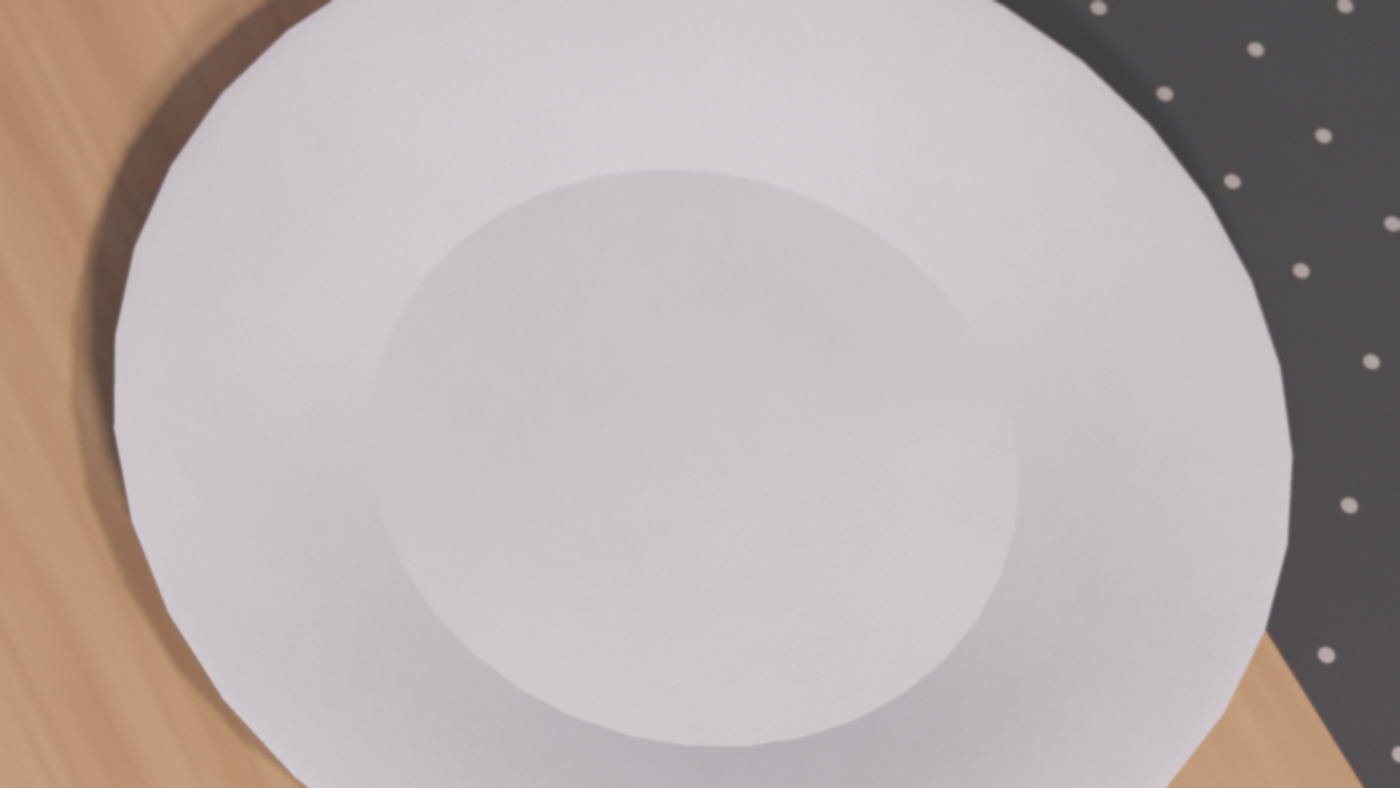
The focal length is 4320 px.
Operator: What's the distance from my viewpoint to the spot at pixel (1031, 32)? Report lengths in millimeters. Roughly is fine. Write numbers in words.
Robot: Six hundred forty-two millimetres
Operator: please estimate depth for the plate at (699, 404)
Report lengths in millimeters. Roughly is fine. Write numbers in words.
Robot: Six hundred twenty millimetres
Operator: From where this photo was taken, how far away is the spot at pixel (555, 700)? Report lengths in millimeters. Roughly is fine. Write numbers in words.
Robot: Five hundred ninety-three millimetres
Operator: What distance is the spot at pixel (545, 6) from the camera at? Report lengths in millimeters. Roughly is fine. Write numbers in words.
Robot: Six hundred thirty-six millimetres
Operator: What depth does the camera see the spot at pixel (898, 617) at? Report lengths in millimeters. Roughly is fine. Write numbers in words.
Robot: Six hundred eight millimetres
